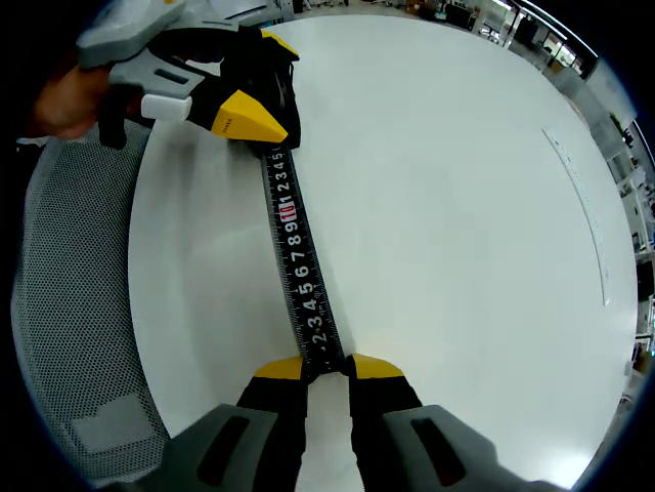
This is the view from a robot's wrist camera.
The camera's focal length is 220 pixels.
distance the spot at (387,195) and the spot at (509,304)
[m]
0.13 metres

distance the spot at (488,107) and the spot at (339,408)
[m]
0.36 metres

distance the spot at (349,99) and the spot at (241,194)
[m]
0.14 metres

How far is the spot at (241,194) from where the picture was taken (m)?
0.15 metres

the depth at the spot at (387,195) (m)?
0.15 metres

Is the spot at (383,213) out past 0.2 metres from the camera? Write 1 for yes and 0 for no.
0

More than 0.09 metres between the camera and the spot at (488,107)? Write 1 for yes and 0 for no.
1

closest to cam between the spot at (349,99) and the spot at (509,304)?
the spot at (509,304)

